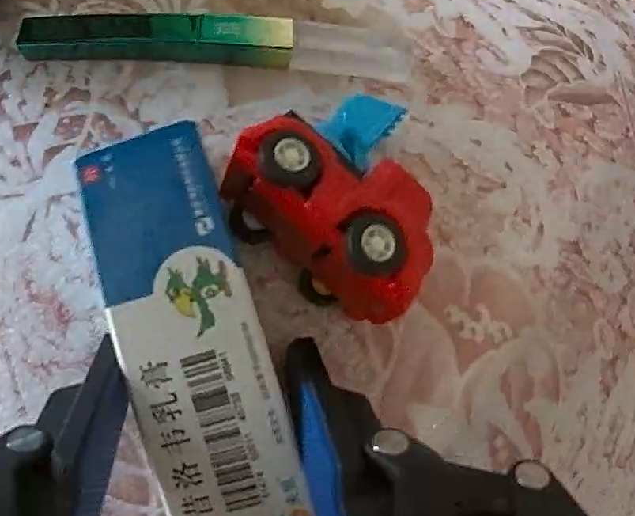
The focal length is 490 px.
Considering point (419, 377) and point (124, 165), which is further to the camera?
point (419, 377)

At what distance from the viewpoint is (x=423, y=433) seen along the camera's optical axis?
139 mm

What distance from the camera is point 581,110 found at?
0.570ft

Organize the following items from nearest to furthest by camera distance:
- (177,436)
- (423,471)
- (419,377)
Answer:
(423,471)
(177,436)
(419,377)

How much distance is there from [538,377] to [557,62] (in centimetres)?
12.5

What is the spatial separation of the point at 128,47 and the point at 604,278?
0.187 metres

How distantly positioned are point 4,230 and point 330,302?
0.103 meters

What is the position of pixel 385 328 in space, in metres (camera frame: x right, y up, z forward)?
(0.021, -0.021, 0.143)

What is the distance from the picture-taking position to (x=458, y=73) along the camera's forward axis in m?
0.165

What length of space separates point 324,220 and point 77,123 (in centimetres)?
8.8

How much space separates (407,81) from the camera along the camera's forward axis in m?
0.161

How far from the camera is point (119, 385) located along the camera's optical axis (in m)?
0.095

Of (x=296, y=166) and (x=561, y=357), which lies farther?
(x=561, y=357)

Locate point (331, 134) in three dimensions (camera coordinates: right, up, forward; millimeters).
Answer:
(5, 34, 132)

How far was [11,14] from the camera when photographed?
140 millimetres

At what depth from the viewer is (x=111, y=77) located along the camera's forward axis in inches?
5.63

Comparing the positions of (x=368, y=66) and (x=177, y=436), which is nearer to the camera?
(x=177, y=436)

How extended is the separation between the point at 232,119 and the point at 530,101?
114mm

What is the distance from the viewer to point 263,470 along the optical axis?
0.326 ft

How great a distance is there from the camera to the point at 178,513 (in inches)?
3.75

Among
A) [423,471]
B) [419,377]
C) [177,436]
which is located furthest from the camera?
[419,377]

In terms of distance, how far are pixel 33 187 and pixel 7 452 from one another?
0.314ft

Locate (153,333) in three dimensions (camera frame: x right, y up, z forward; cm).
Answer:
(-3.5, -1.7, 10.2)
